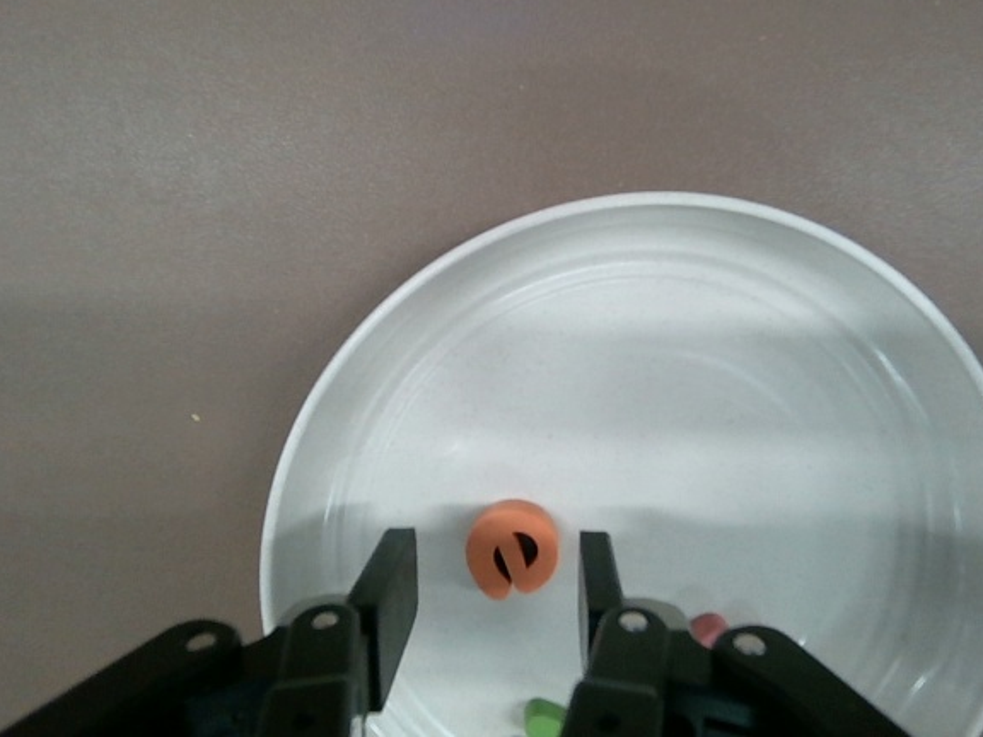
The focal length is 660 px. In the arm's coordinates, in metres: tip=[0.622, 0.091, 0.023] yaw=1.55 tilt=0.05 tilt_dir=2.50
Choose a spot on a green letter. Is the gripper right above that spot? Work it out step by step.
Green letter: pixel (543, 712)
Where the gripper would land: (501, 544)
Gap right in the image ≈ 0.012 m
Gap up in the image ≈ -0.053 m
Image right, in the arm's axes = (cos(yaw), sin(yaw)) = (cos(1.55), sin(1.55)) = (0.021, 1.000)
Image up, in the arm's axes = (-sin(yaw), cos(yaw)) = (-1.000, 0.021)
Move = gap right × image right + gap up × image up = 0.012 × (0.021, 1.000) + (-0.053) × (-1.000, 0.021) = (0.053, 0.011) m
New position = tip + move = (0.622, 0.091) + (0.053, 0.011) = (0.675, 0.102) m
Distance to move = √(0.053² + 0.011²) = 0.054 m
Lined up (within 0.02 m)? 0.054 ≥ 0.02, so no
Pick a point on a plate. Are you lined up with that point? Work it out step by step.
Plate: pixel (761, 360)
Where the gripper would land: (501, 544)
Gap right in the image ≈ 0.073 m
Gap up in the image ≈ 0.050 m
Image right, in the arm's axes = (cos(yaw), sin(yaw)) = (cos(1.55), sin(1.55)) = (0.021, 1.000)
Image up, in the arm's axes = (-sin(yaw), cos(yaw)) = (-1.000, 0.021)
Move = gap right × image right + gap up × image up = 0.073 × (0.021, 1.000) + 0.050 × (-1.000, 0.021) = (-0.048, 0.074) m
New position = tip + move = (0.622, 0.091) + (-0.048, 0.074) = (0.574, 0.165) m
Distance to move = √((-0.048)² + 0.074²) = 0.088 m
Lined up (within 0.02 m)? 0.088 ≥ 0.02, so no
